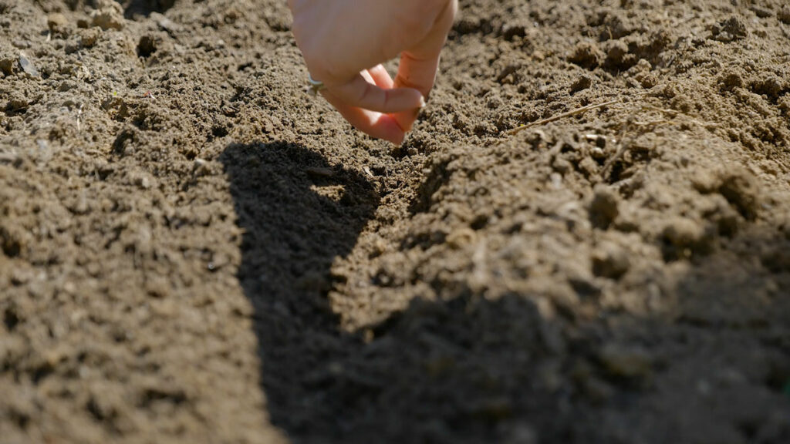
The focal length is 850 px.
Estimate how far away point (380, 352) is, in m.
0.335
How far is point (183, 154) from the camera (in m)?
0.422
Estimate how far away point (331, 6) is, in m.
0.390
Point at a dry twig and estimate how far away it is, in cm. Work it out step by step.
Pixel: (561, 116)
Opposite edges: (507, 132), (619, 99)
Size in the image = sqrt((619 - 507)^2 + (132 - 99)^2) = 117 px
Physical size: about 6.0 cm
Distance from the camera = focal length * physical size / size in the image = 850 * 6.0 / 117 = 43.6 cm
